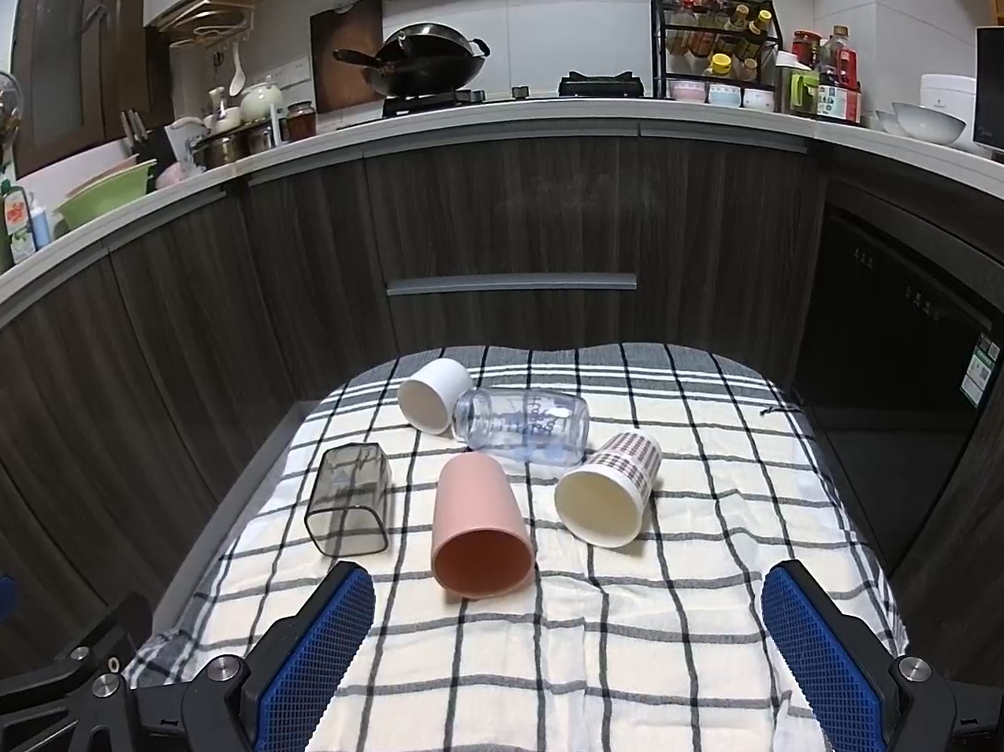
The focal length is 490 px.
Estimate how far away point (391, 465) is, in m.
0.476
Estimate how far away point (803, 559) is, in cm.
35.9
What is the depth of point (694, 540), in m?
0.387
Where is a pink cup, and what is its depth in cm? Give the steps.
Pixel: (482, 553)
Opposite edges: (433, 536), (520, 514)
Apparent span = sqrt((520 - 433)**2 + (536 - 514)**2) = 90 px
Physical span ~ 6.4 cm
Depth = focal length * physical span / apparent span = 490 * 6.4 / 90 = 34.8 cm
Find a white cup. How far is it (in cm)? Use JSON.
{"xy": [425, 397], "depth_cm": 49.1}
